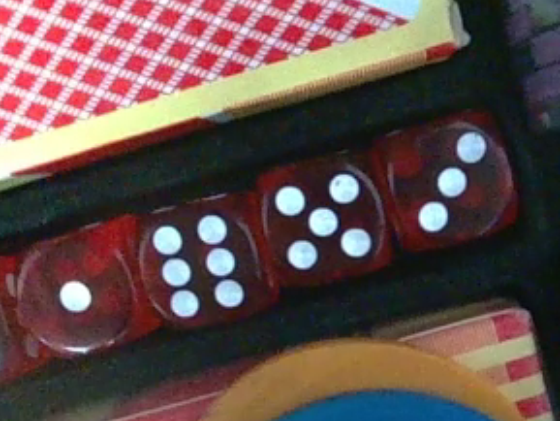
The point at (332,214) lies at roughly 4 inches from the camera.
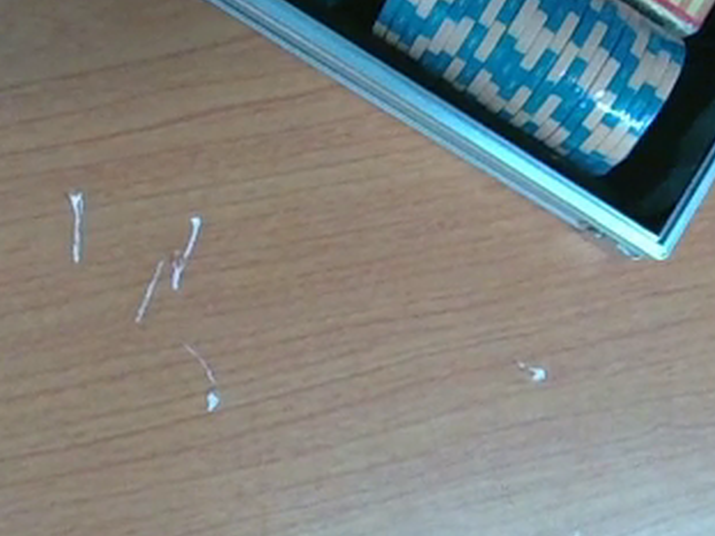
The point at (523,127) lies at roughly 9 inches from the camera.
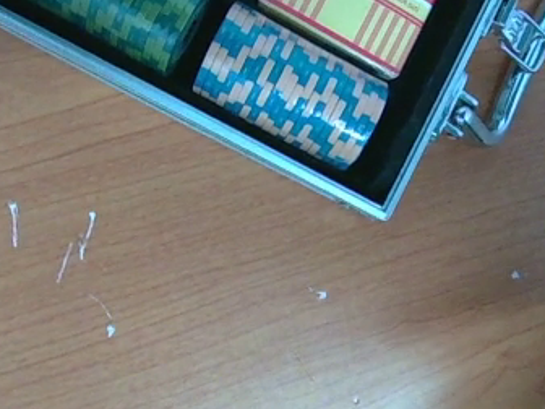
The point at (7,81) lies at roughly 10 inches from the camera.
